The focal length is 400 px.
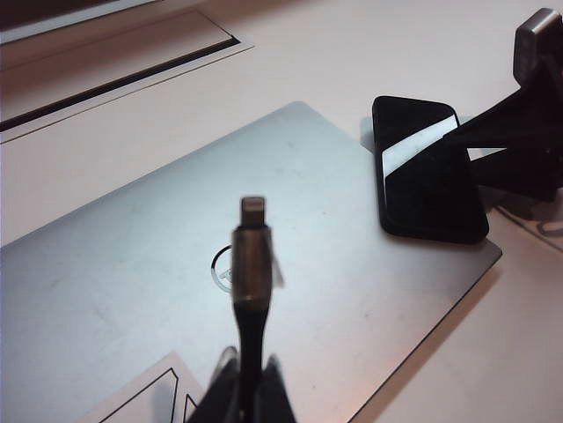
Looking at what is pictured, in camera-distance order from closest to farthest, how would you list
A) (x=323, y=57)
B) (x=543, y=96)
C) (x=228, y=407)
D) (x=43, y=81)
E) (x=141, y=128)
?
(x=228, y=407) → (x=543, y=96) → (x=141, y=128) → (x=43, y=81) → (x=323, y=57)

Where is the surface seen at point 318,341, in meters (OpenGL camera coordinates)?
(0.018, -0.080, -0.248)

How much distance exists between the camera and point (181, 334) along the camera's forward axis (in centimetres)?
24.3

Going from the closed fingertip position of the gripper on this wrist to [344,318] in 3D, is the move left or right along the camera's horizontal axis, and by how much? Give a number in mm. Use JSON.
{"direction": "right", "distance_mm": 45}

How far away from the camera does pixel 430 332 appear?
0.857ft

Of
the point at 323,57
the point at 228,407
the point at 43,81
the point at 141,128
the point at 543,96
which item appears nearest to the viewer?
the point at 228,407

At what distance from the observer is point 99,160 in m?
0.350

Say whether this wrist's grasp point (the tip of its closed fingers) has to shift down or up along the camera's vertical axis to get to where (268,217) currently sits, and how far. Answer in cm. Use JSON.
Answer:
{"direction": "up", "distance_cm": 3.4}

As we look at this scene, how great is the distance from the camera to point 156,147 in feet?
1.200

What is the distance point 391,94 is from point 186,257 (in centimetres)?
30.1

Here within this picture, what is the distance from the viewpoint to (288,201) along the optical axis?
1.033ft

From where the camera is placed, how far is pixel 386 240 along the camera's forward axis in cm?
30.0

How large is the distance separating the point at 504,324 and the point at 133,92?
1.295 feet

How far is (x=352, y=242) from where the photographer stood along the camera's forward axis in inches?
11.64

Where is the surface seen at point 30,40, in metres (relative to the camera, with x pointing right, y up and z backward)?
(-0.293, 0.195, -0.452)

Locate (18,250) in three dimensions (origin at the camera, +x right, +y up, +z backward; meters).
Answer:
(-0.181, -0.025, -0.268)

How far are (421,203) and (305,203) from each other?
3.58 inches

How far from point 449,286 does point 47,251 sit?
27.5 cm

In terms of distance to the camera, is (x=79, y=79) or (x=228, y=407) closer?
(x=228, y=407)

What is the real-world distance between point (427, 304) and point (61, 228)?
0.847 feet

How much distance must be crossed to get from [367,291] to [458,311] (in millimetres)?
74

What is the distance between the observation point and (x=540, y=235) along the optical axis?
34.0 cm

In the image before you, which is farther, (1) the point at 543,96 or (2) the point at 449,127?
(2) the point at 449,127

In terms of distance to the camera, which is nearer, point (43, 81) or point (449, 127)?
point (449, 127)

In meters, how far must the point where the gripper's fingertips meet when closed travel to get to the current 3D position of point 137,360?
0.164

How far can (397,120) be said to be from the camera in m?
0.387

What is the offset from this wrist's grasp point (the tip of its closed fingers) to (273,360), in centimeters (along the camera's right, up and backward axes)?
(0.0, -5.0, -14.4)
